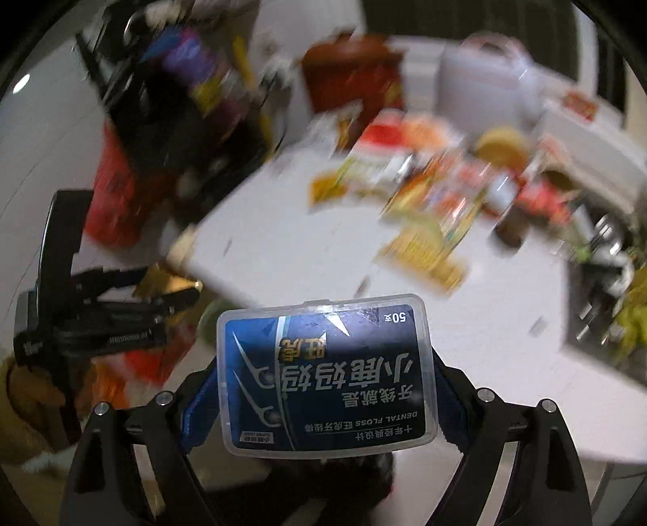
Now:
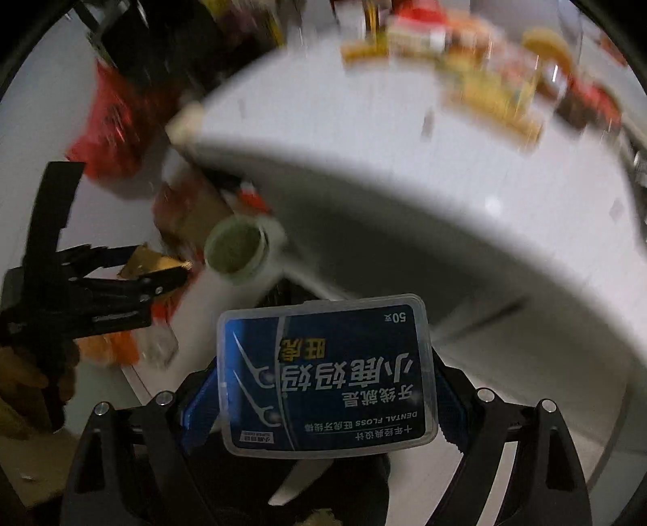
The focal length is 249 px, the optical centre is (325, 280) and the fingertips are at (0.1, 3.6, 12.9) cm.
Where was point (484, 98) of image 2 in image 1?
[416, 248]
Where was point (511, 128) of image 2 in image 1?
[434, 279]
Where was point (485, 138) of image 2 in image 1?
[411, 290]
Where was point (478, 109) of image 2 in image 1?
[407, 264]
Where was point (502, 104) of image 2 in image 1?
[431, 251]
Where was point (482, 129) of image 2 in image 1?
[410, 282]
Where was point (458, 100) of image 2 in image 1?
[392, 254]
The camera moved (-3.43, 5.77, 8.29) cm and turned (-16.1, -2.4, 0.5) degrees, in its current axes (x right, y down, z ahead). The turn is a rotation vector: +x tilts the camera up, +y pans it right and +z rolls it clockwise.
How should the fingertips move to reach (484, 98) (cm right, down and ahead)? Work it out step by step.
Match in image 1: (416, 248)
Lens distortion: too large to triangulate
Estimated depth: about 13.8 cm
Right of the camera: about 13.8 cm
Down from the camera: about -15.8 cm
Offset = (right, down, depth) - fingertips = (13.8, -15.8, 13.8) - (0.1, 3.6, 12.9) = (13.7, -19.4, 0.9) cm
Between the fingers? no
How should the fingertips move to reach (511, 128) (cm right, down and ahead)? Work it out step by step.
Match in image 1: (434, 279)
Lens distortion: too large to triangulate
Estimated depth: about 12.8 cm
Right of the camera: about 14.8 cm
Down from the camera: about -12.1 cm
Offset = (right, down, depth) - fingertips = (14.8, -12.1, 12.8) - (0.1, 3.6, 12.9) = (14.7, -15.7, -0.1) cm
Between the fingers? no
